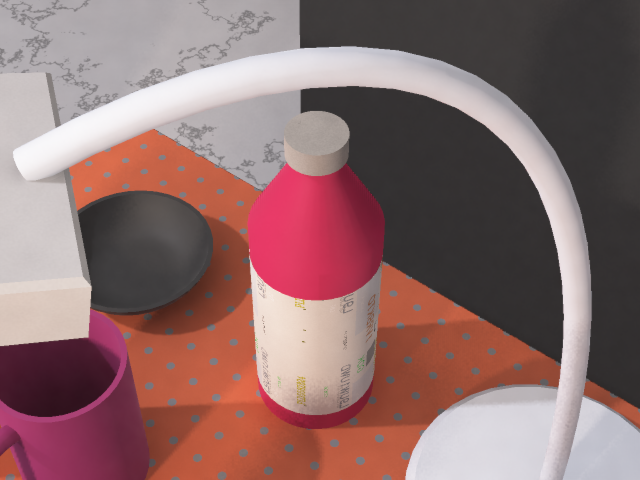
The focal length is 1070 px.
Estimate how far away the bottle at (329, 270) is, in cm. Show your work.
Actual size ≈ 6.6 cm
Edge pixels: (250, 270), (381, 270)
Size in the image = 381 - 250 = 131 px
Distance = focal length * actual size / size in the image = 1070 * 6.6 / 131 = 53.9 cm
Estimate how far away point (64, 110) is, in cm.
172.6
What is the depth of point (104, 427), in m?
0.526
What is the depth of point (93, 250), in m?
0.697
